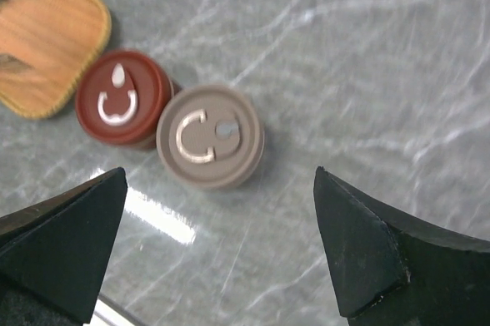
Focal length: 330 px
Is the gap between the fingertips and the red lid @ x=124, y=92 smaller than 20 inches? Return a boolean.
true
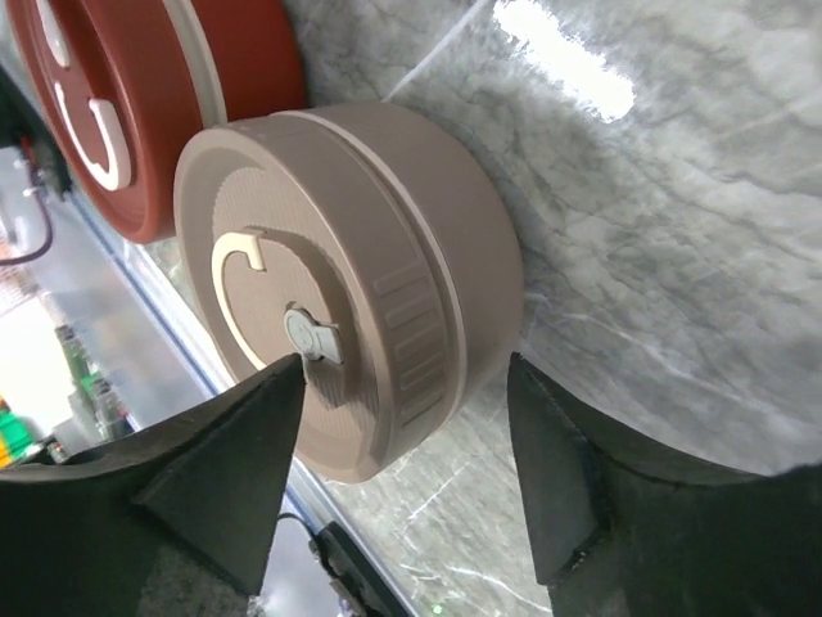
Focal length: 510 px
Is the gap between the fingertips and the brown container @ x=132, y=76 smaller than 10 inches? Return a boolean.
true
